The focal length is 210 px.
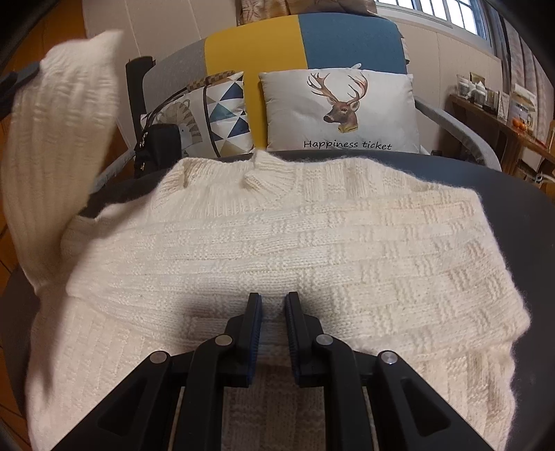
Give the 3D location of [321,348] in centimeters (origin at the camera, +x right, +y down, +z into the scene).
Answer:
(1.8, 4.0, 7.1)

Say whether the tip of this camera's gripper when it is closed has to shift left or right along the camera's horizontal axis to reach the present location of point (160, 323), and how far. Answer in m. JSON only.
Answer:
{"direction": "left", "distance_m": 0.073}

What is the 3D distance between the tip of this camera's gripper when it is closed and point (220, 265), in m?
0.044

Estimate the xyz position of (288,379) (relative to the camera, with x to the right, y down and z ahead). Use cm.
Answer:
(0.8, 7.2, 9.6)

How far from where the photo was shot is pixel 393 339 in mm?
94

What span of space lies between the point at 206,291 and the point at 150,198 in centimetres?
15.5

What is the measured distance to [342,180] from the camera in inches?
7.10

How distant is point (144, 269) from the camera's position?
0.149 m

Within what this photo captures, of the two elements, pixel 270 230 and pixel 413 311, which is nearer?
pixel 413 311

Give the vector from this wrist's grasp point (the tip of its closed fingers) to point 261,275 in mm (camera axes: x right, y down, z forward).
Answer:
(-8, -16, 3)

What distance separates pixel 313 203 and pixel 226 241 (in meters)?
0.075

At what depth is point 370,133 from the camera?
1.701 feet

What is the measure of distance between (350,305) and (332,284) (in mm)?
17

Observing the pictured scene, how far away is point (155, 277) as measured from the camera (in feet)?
0.463

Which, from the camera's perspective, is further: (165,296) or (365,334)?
(165,296)

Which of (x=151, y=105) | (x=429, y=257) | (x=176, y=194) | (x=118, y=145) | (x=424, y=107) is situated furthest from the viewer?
(x=118, y=145)

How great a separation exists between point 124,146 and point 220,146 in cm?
102.2

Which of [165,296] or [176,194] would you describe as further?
[176,194]

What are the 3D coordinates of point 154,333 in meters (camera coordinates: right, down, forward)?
(-0.077, 0.059, 0.114)

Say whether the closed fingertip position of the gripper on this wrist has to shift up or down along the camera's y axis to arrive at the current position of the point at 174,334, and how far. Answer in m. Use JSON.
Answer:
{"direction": "down", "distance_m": 0.020}

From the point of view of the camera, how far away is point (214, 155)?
0.674 meters

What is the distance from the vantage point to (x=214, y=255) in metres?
0.149

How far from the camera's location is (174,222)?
18.3 cm

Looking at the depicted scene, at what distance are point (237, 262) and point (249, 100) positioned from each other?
70.2 centimetres

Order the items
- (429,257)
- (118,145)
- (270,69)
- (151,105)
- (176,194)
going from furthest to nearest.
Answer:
1. (118,145)
2. (151,105)
3. (270,69)
4. (176,194)
5. (429,257)

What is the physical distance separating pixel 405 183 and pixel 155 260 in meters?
0.229

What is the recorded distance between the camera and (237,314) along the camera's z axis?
11.6cm
